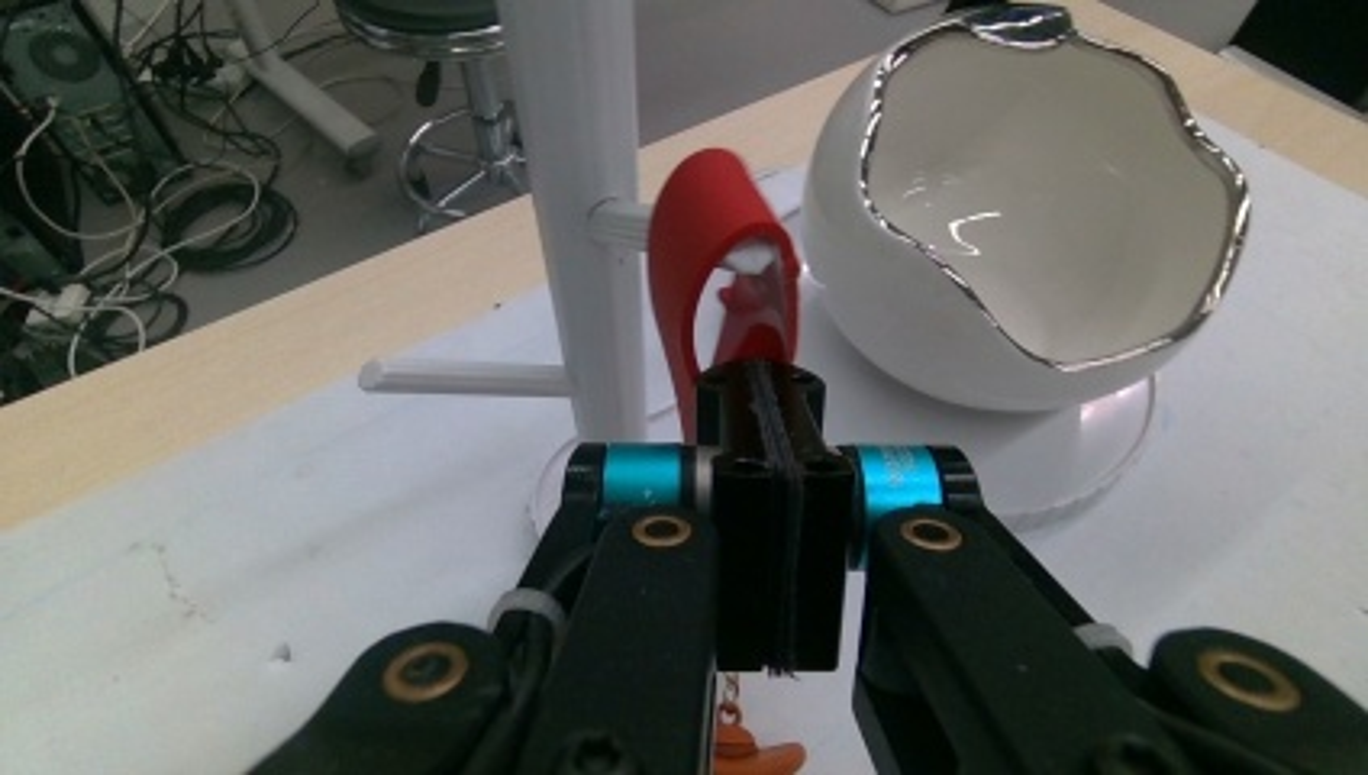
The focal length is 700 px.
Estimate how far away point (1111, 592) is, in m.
0.229
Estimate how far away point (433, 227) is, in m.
1.270
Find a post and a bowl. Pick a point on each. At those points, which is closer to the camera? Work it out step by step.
Post: pixel (566, 195), depth ≈ 12.1 cm
Bowl: pixel (1037, 211), depth ≈ 26.1 cm
Depths: 12.1 < 26.1
Closer: post
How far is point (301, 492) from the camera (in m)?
0.243
